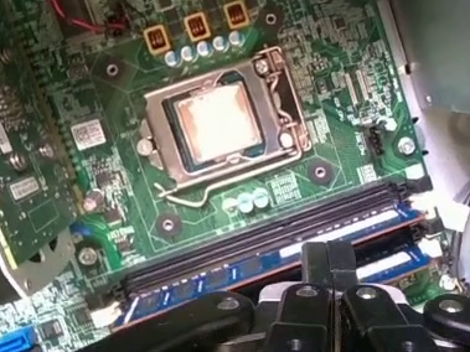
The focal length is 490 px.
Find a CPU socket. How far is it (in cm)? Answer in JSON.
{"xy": [225, 127], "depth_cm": 22.2}
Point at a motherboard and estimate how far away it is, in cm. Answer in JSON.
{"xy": [175, 83], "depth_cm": 21.9}
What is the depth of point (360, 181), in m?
0.235
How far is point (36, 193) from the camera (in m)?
0.178
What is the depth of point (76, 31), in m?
0.216
